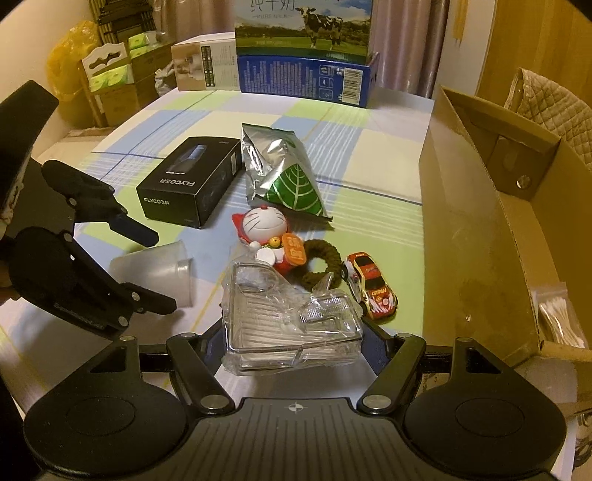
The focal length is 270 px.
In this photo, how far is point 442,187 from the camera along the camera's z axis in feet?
0.728

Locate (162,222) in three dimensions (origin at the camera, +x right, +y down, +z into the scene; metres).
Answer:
(-0.149, -0.038, 0.286)

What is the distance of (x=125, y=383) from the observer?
5.6 centimetres

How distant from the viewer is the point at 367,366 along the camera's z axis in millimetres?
191

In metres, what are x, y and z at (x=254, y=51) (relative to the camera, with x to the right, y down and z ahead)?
(-0.083, -0.418, 0.450)

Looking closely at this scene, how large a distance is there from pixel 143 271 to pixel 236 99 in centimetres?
45.3

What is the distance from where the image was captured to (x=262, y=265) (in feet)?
0.453

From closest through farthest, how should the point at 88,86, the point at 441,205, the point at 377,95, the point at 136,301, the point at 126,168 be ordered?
the point at 136,301 < the point at 441,205 < the point at 126,168 < the point at 377,95 < the point at 88,86

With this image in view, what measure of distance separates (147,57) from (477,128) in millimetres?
1326

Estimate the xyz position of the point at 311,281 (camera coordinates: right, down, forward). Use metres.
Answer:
(0.013, 0.020, 0.228)

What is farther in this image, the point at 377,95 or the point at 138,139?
the point at 377,95

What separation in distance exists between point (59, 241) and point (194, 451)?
16.0 centimetres

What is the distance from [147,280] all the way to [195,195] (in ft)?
0.310

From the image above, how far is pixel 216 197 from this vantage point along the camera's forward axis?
29.8 cm

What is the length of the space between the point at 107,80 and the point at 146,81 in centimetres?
19.3

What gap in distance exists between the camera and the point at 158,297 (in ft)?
0.618

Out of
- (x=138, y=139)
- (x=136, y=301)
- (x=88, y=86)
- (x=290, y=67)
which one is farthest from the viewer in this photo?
(x=88, y=86)

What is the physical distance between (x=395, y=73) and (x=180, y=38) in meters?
1.379

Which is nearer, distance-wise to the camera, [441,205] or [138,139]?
[441,205]

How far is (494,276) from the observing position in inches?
4.22

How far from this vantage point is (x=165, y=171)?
277 mm

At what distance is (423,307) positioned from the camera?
22.2 cm

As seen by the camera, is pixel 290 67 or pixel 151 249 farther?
pixel 290 67
